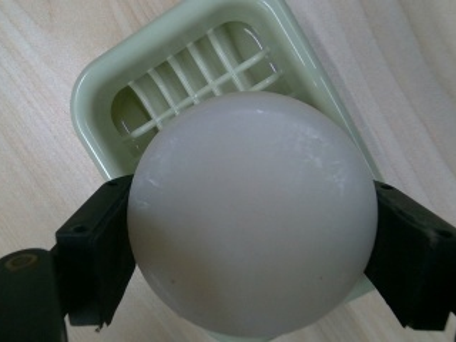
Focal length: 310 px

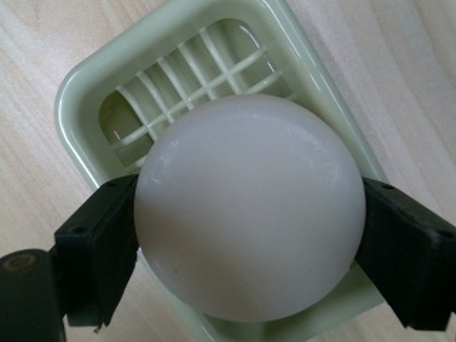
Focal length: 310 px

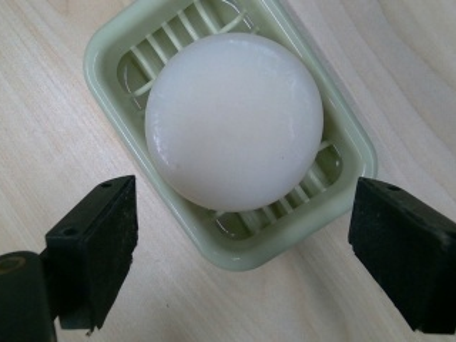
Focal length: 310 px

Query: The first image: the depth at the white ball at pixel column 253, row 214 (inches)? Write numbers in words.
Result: three inches
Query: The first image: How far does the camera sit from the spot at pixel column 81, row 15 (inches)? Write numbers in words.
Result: five inches
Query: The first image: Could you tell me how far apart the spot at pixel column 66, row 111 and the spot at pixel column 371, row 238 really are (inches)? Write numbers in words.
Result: five inches
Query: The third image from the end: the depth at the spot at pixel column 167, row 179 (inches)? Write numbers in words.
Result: three inches
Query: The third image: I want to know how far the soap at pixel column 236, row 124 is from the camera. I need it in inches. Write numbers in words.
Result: four inches
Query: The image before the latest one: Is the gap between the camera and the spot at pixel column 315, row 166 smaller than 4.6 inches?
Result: yep
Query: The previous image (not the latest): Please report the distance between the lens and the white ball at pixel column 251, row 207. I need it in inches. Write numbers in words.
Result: three inches
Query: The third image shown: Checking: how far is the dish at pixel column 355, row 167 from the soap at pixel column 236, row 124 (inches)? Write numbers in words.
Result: two inches
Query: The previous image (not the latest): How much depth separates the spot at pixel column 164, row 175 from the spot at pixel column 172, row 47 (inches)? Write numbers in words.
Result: one inch
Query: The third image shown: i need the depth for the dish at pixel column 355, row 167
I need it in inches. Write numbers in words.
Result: five inches
